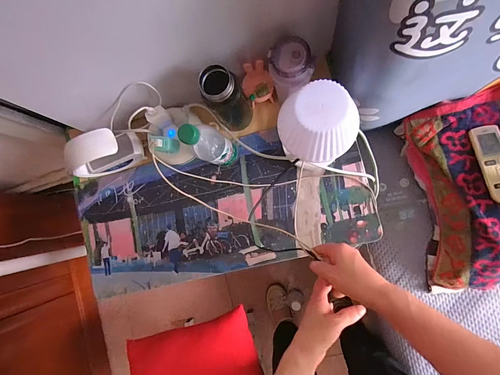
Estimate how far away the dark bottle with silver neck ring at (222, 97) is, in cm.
55.7
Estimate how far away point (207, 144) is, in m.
0.512
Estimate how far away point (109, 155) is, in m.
0.572
